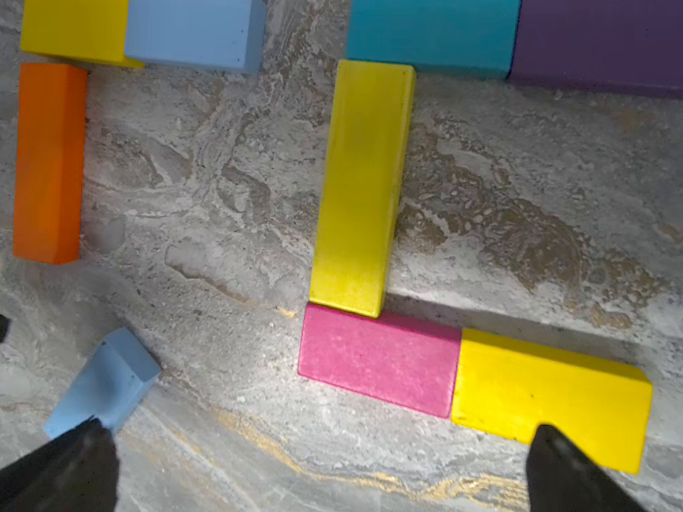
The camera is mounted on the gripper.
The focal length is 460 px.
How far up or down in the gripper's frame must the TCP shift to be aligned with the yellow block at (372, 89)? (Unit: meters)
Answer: up by 0.042
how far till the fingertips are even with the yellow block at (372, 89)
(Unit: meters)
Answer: 0.111
